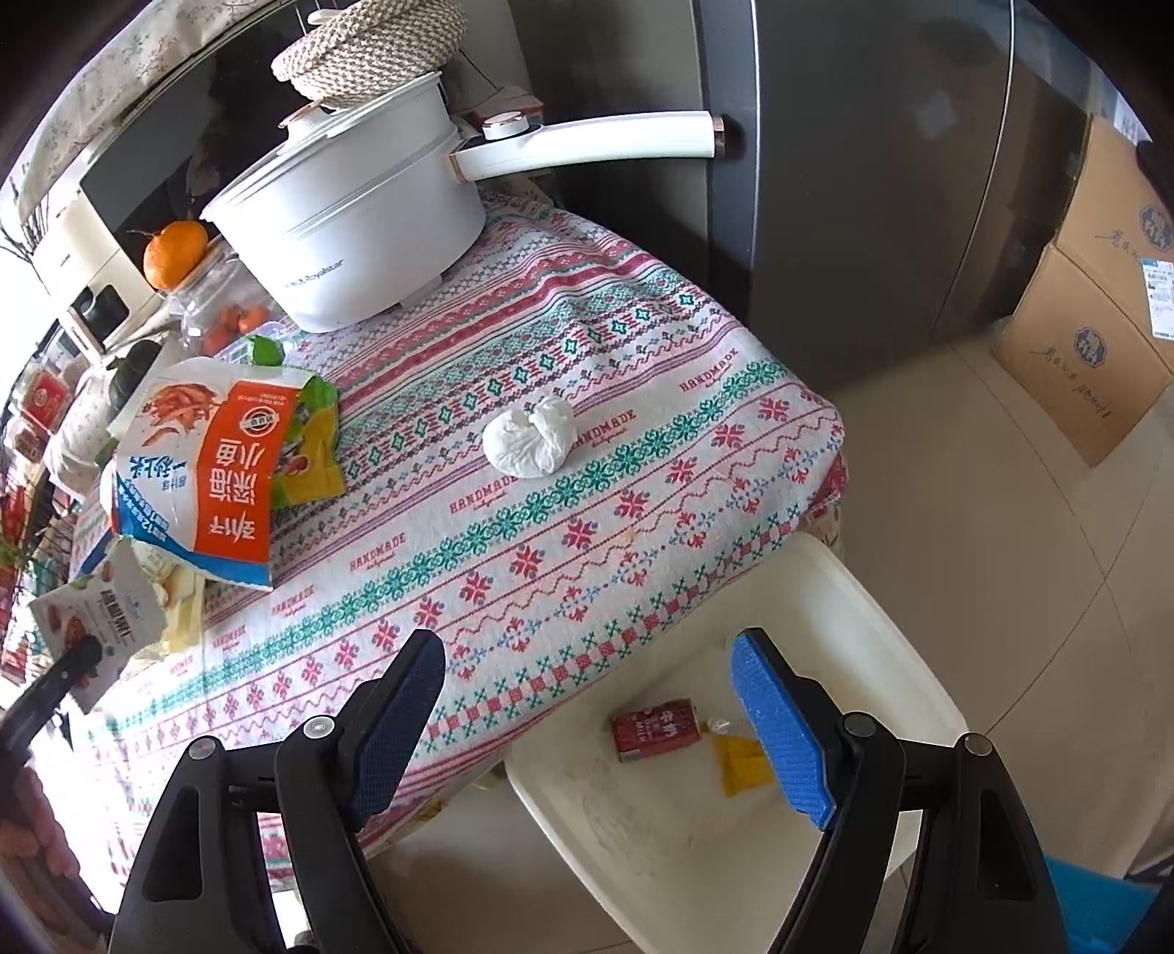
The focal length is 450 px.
**Question:** Say the torn snack bag at column 213, row 432 is blown rightward. Does it drift toward the middle or the edge of the image?
**Answer:** the middle

**Question:** Would the torn snack bag at column 213, row 432 get closer to the centre if the camera's view shifted right?
**Answer:** no

